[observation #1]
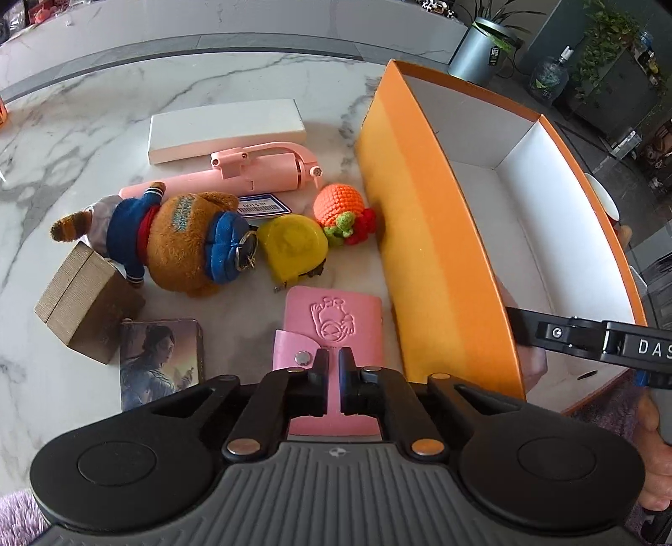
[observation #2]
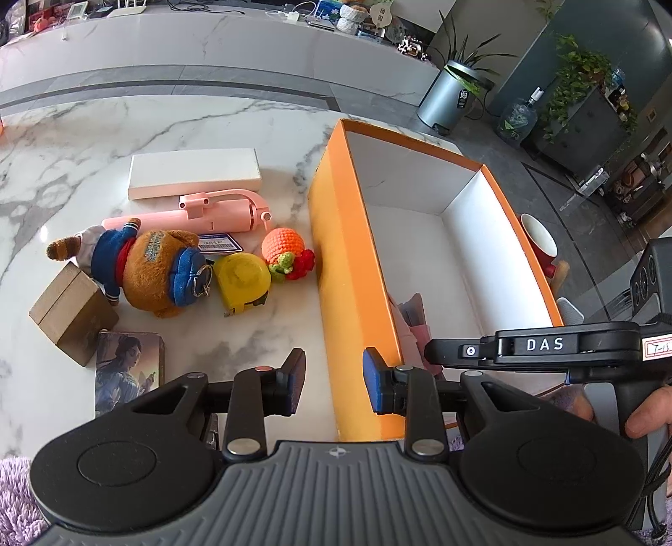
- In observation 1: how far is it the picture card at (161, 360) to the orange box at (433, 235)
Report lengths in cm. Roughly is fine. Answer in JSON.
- {"result_cm": 19}
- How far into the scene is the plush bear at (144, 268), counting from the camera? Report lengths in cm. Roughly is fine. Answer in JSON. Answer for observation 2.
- {"result_cm": 21}
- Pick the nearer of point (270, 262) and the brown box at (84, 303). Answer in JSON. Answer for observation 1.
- {"result": "brown box at (84, 303)"}
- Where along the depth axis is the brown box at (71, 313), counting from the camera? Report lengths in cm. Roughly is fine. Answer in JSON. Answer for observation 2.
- {"result_cm": 17}
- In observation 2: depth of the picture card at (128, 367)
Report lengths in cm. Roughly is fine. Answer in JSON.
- {"result_cm": 20}
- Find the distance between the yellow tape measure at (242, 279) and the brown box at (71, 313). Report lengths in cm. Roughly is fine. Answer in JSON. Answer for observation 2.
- {"result_cm": 15}
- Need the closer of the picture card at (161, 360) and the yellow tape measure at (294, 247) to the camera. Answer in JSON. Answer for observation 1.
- {"result": "picture card"}
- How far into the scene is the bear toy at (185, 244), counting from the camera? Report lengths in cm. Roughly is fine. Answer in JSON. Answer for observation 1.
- {"result_cm": 18}
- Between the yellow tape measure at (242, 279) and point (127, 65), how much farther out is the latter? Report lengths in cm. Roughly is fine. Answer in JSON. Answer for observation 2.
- {"result_cm": 77}
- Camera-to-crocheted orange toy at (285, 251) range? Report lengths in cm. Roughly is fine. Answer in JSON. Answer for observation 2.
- {"result_cm": 29}
